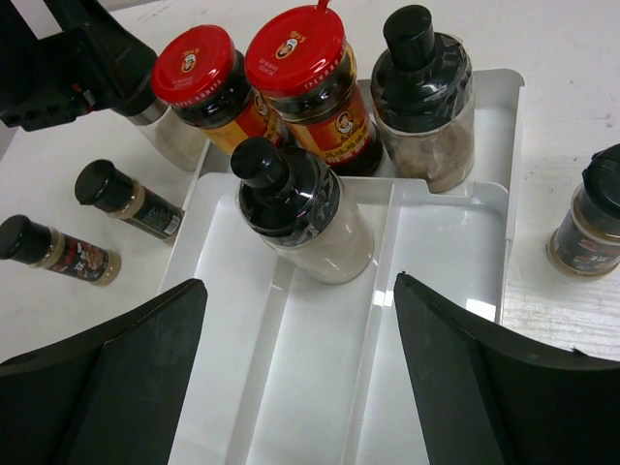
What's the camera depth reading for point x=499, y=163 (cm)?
From the viewpoint of this photo, point x=499, y=163 is 29.4 centimeters away.
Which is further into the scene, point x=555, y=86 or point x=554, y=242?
Comparing point x=555, y=86 with point x=554, y=242, the object at greater depth is point x=555, y=86.
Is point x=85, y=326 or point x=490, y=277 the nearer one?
Of point x=85, y=326 and point x=490, y=277, the lower depth value goes to point x=490, y=277.
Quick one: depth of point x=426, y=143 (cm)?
The z-distance from the camera to point x=426, y=143 is 24.3 centimeters.
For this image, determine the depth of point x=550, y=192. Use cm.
Seen from the camera, point x=550, y=192 lies at a depth of 27.7 centimeters.
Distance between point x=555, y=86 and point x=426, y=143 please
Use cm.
The distance from point x=555, y=86 to point x=426, y=143 is 15.1 centimeters.
